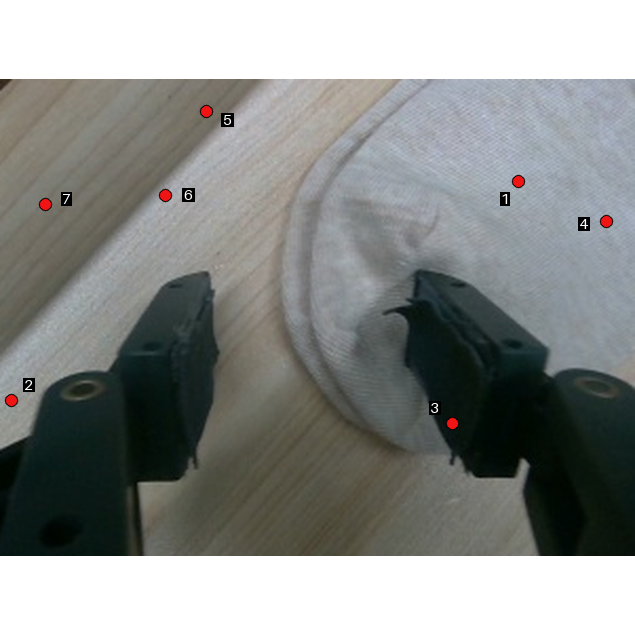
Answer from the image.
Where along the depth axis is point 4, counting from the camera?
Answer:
~123 mm
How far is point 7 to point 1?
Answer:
~117 mm
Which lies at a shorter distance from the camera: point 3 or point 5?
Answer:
point 3
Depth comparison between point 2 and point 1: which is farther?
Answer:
point 1
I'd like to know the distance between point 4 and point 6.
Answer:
~112 mm
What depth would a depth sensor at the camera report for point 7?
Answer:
~103 mm
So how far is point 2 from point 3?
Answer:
~95 mm
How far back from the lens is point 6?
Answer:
~108 mm
